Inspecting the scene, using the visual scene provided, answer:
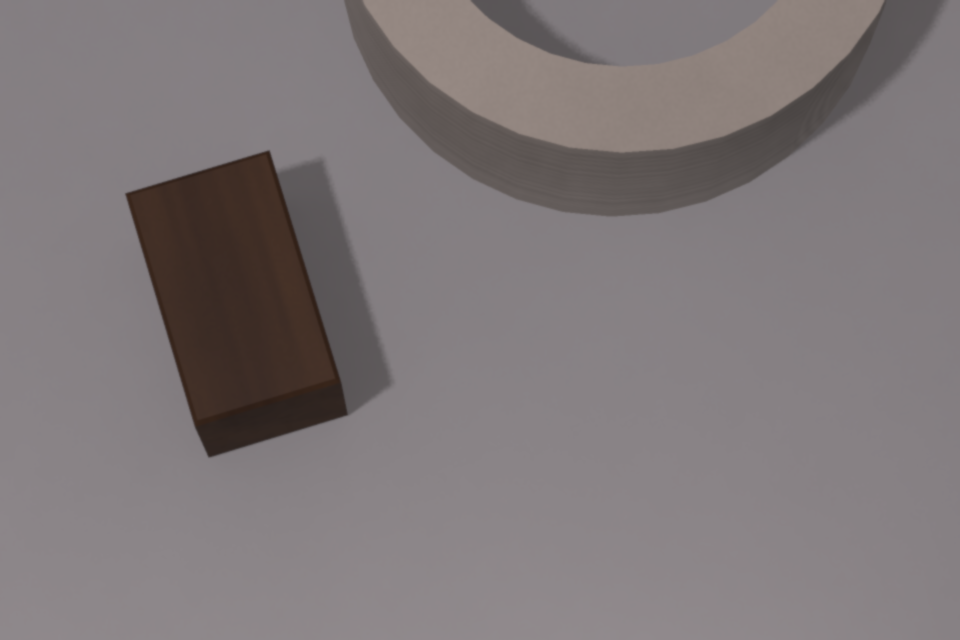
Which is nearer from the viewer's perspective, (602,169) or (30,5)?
(602,169)

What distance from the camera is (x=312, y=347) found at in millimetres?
612

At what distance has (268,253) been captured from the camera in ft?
2.021

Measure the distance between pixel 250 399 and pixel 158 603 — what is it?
0.169 feet

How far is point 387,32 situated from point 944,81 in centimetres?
11.9

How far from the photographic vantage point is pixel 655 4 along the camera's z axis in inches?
26.07

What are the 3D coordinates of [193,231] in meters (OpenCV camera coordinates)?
(-0.053, -0.016, 0.617)

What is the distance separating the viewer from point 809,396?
0.646m

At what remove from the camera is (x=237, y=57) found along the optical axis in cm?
66.0

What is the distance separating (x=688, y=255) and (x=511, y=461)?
2.10 inches

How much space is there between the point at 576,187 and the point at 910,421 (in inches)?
3.12

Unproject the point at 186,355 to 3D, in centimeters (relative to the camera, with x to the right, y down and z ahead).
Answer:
(-5.4, 0.6, 61.2)

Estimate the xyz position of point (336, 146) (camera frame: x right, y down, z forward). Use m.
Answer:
(-0.028, -0.034, 0.656)

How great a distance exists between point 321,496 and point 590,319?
62 millimetres

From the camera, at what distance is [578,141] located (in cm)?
60.7

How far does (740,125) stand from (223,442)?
11.5 cm

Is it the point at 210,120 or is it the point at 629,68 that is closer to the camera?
the point at 629,68

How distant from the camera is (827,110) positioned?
64.8cm

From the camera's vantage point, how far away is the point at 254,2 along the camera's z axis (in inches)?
26.07

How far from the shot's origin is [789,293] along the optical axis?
0.650 metres
